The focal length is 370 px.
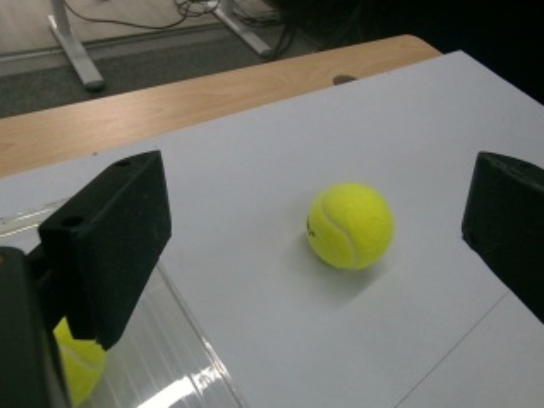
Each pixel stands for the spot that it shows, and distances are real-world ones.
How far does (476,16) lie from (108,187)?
1.400 m

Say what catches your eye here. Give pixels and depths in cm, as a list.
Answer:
- yellow-green felt tennis ball (350, 225): 25.5 cm

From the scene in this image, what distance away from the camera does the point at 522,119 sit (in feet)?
1.658

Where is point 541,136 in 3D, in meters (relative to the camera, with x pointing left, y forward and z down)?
(-0.369, 0.486, -0.093)

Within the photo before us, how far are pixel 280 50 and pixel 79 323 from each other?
1.942 m

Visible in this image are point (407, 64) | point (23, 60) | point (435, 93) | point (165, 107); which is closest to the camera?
point (165, 107)

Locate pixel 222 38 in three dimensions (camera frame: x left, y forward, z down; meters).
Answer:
(0.244, 1.862, -0.823)

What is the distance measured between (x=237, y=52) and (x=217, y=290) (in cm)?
173.2

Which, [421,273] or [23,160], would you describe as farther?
[23,160]

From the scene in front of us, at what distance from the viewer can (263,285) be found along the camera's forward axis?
0.905ft

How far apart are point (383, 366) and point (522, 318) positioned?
0.141 meters

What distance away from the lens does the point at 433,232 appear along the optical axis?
0.340 metres

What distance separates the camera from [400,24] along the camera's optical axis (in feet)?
4.621

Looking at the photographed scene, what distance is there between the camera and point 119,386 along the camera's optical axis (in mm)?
217

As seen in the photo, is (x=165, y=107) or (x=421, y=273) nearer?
(x=421, y=273)

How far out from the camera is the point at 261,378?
0.234 metres

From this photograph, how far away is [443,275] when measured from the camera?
31.1 centimetres

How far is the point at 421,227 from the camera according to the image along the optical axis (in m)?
0.342
